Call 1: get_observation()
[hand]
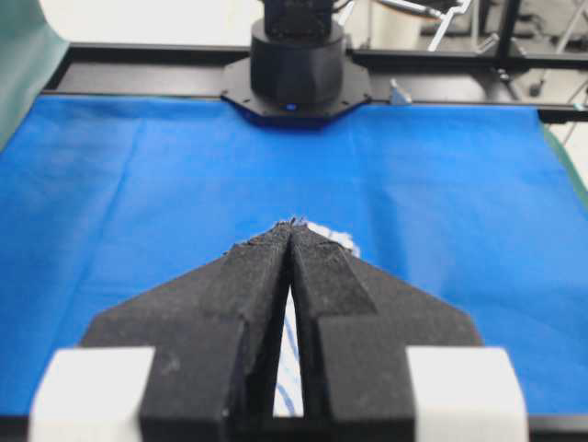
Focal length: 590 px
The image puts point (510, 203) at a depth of 0.651 m.
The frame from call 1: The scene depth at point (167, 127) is 0.783 m.
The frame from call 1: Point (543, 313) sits 0.094 m from the camera.
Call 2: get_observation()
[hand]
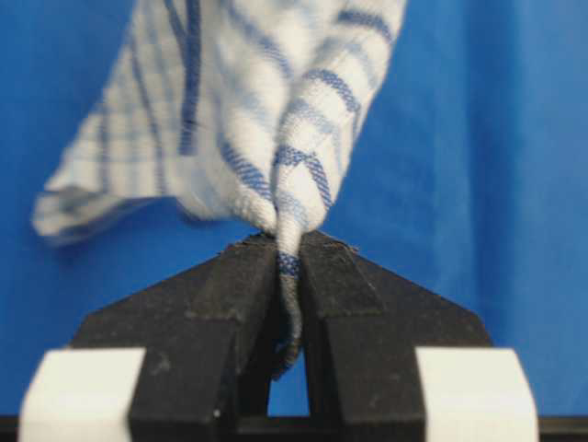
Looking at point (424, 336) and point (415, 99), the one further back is point (415, 99).
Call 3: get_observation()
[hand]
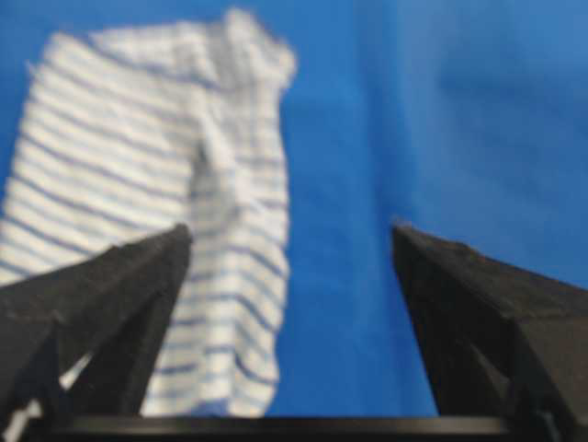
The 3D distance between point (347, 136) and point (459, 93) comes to 0.093 m.
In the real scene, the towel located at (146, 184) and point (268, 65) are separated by 0.126 m, point to point.
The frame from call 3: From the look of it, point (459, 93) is 0.432 m from the camera.
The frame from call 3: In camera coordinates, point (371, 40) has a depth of 0.444 m.
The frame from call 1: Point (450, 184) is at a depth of 0.681 m.
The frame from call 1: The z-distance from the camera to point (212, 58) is 0.956 m.
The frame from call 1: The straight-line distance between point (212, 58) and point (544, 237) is 0.594 m.
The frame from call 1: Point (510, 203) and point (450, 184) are 0.070 m apart.
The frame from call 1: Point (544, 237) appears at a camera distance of 0.603 m.
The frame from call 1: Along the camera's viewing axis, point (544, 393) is 0.089 m out.
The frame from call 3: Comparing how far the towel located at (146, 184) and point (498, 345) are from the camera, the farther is the towel located at (146, 184).
